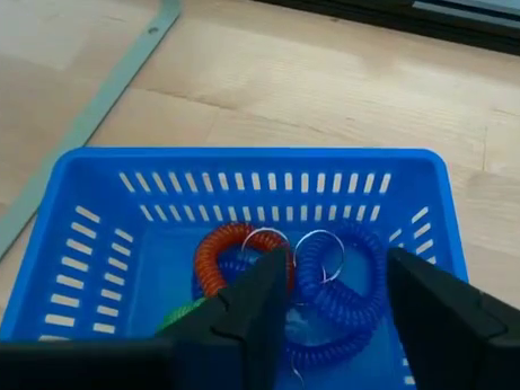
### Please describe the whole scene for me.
A blue plastic basket with slotted sides sits on a light wooden surface. Inside it are coiled cords in orange-red and blue, with metal rings and a bit of something green. Dark gripper fingers reach in from the bottom of the view, and a flat grey strip lies on the surface at the left.

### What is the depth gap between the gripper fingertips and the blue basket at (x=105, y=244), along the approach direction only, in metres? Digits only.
0.05

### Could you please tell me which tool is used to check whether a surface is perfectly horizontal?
A spirit level.

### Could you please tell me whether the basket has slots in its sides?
Yes, it does.

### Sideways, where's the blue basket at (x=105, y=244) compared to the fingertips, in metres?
left: 0.10

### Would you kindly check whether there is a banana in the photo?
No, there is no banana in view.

